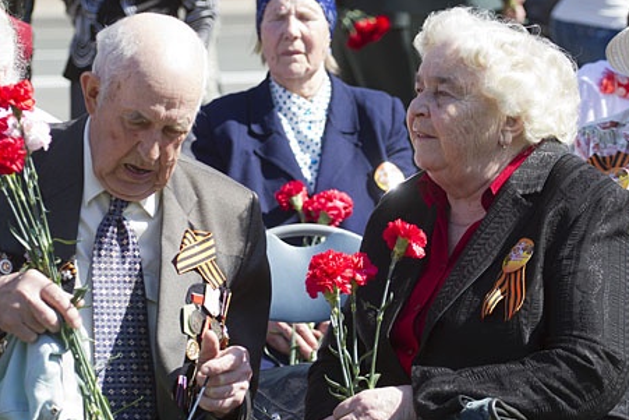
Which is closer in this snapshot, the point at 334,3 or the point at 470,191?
the point at 470,191

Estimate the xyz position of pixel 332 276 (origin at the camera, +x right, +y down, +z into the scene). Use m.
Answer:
(0.05, 0.17, 6.03)

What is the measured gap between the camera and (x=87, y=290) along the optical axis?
561 centimetres

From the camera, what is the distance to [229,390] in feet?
19.8

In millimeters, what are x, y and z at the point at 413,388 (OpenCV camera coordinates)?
(252, 455, 6000)

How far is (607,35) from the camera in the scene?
1049 centimetres

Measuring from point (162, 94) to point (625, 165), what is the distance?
2.09 metres

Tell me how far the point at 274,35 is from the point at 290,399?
288 cm

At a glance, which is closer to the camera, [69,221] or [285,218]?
[69,221]

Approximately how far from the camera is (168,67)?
599 centimetres

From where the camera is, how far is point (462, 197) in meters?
6.51

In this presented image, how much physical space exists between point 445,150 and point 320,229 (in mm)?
1200

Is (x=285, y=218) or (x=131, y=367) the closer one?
(x=131, y=367)

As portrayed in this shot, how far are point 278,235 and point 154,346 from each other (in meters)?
1.59

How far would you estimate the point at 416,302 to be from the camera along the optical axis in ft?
20.9

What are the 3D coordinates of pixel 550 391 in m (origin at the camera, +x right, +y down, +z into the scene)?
(0.58, 0.44, 5.77)

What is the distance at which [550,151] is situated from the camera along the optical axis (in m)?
6.39

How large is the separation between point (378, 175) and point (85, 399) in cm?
351

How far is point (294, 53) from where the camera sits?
9.40 meters

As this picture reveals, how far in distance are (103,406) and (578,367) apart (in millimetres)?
1177

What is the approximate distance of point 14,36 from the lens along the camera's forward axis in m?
7.55
